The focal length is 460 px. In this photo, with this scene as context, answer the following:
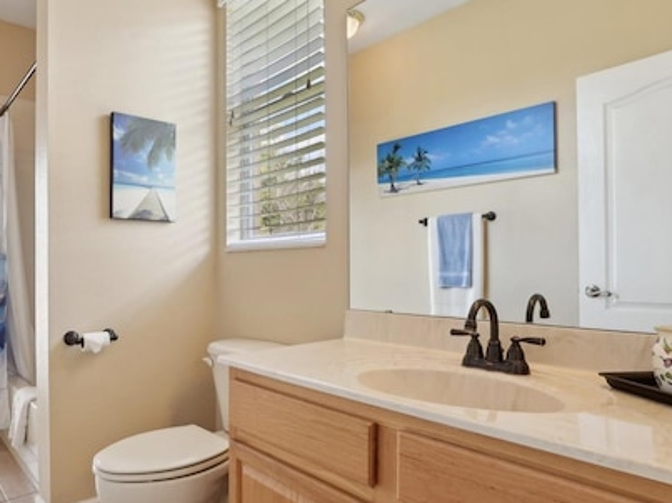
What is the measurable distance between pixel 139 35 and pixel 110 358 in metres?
1.43

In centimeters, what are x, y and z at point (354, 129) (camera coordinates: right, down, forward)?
(5, -44, 172)

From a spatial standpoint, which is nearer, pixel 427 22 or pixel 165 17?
pixel 427 22

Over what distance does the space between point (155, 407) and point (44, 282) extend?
2.45ft

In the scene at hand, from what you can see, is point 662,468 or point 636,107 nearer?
point 662,468

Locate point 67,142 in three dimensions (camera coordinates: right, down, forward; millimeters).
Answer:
(-1077, -437, 1712)

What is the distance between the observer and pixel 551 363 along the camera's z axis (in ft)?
4.23

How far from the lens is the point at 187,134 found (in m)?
2.14

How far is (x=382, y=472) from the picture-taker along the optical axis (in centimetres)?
96

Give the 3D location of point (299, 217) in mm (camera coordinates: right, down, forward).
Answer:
(-166, -137, 1913)

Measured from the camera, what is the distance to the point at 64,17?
5.65ft

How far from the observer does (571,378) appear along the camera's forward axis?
1174 mm

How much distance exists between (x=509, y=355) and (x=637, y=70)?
2.36 feet

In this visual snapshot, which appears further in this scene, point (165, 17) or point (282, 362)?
point (165, 17)

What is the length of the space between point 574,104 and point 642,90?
0.14 m

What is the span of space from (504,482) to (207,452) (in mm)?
1078

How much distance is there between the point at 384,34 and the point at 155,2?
3.68 feet

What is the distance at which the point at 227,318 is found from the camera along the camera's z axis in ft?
7.11

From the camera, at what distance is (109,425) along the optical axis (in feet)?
5.90

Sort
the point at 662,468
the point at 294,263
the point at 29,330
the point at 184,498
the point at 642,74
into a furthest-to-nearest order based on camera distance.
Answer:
1. the point at 29,330
2. the point at 294,263
3. the point at 184,498
4. the point at 642,74
5. the point at 662,468

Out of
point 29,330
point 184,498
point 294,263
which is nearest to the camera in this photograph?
point 184,498

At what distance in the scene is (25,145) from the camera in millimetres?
2622

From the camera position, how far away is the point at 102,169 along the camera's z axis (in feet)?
5.97
